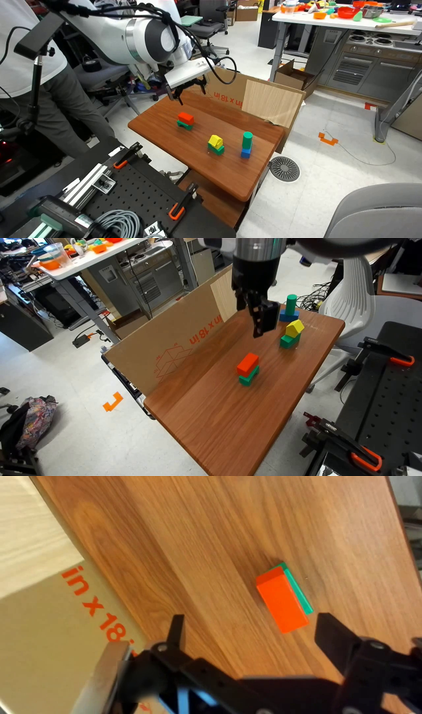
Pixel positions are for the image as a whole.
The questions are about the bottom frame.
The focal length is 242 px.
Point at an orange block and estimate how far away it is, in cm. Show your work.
Position in the image: (283, 603)
Endpoints: (266, 572), (295, 629)
Size in pixels = √((295 − 266)² + (629 − 572)²) = 64 px
Real size ≈ 7.2 cm
Distance = focal length × real size / size in pixels = 242 × 7.2 / 64 = 27.2 cm
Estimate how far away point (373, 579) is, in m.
0.29
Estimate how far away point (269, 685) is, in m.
0.09
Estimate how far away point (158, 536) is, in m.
0.32
